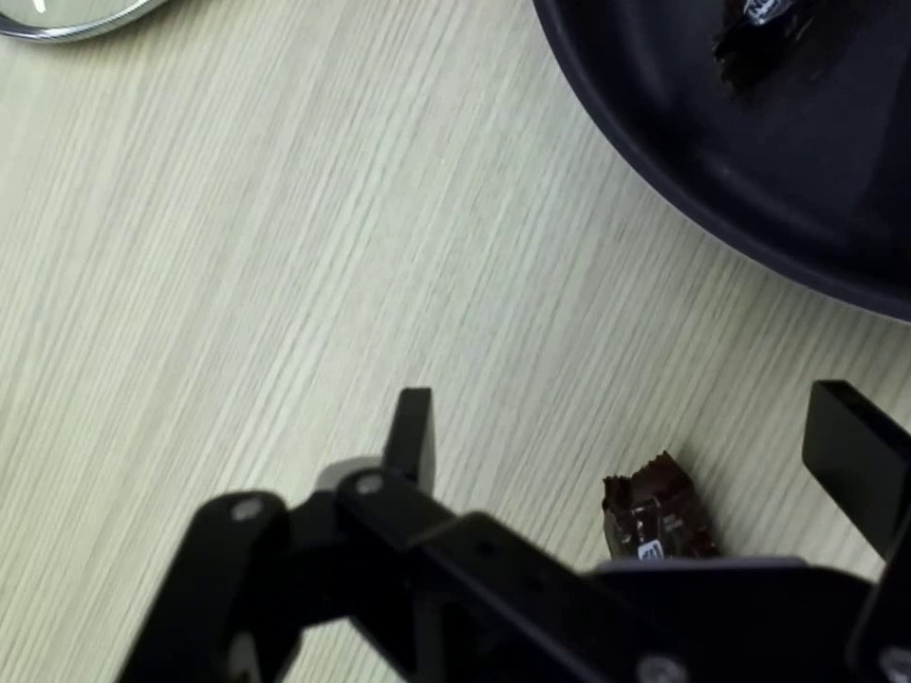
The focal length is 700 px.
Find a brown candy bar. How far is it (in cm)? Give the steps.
Location: (660, 512)
Endpoints: (605, 534), (702, 500)
Size in pixels = √((702 − 605)² + (534 − 500)²) = 103 px
Physical size ≈ 3.3 cm
Distance = focal length × physical size ÷ size in pixels = 700 × 3.3 ÷ 103 = 22.4 cm
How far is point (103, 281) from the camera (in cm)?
32.3
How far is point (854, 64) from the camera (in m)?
0.221
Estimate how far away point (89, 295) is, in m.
0.325
